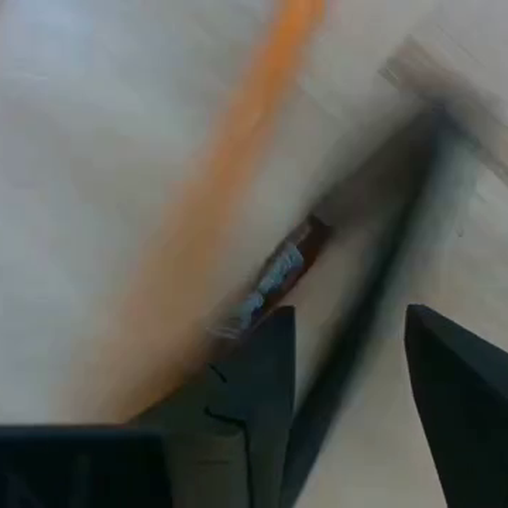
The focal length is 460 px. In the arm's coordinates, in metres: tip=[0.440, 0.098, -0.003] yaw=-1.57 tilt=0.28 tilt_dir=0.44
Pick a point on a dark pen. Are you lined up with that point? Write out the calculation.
Dark pen: pixel (360, 318)
Where the gripper would land: (360, 327)
Error right in the picture ~ 0.000 m
Error up in the picture ~ 0.002 m
Picture right, in the arm's axes = (cos(yaw), sin(yaw)) = (cos(-1.57), sin(-1.57)) = (0.001, -1.000)
Picture up, in the arm's axes = (-sin(yaw), cos(yaw)) = (1.000, 0.001)
Move = error right * picture right + error up * picture up = 0.000 * (0.001, -1.000) + 0.002 * (1.000, 0.001) = (0.002, 0.000) m
Goal = tip + move = (0.440, 0.098) + (0.002, 0.000) = (0.442, 0.098) m
Length of the move = sqrt(0.002**2 + 0.000**2) = 0.002 m
Lined up (within 0.02 m)? 0.002 < 0.02, so yes
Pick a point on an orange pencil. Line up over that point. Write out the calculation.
Orange pencil: pixel (220, 184)
Where the gripper would land: (360, 327)
Error right in the picture ~ -0.034 m
Error up in the picture ~ 0.035 m
Picture right, in the arm's axes = (cos(yaw), sin(yaw)) = (cos(-1.57), sin(-1.57)) = (0.001, -1.000)
Picture up, in the arm's axes = (-sin(yaw), cos(yaw)) = (1.000, 0.001)
Move = error right * picture right + error up * picture up = -0.034 * (0.001, -1.000) + 0.035 * (1.000, 0.001) = (0.035, 0.034) m
Goal = tip + move = (0.440, 0.098) + (0.035, 0.034) = (0.475, 0.132) m
Length of the move = sqrt(0.035**2 + 0.034**2) = 0.049 m
Lined up already (within 0.02 m)? 0.049 >= 0.02, so no
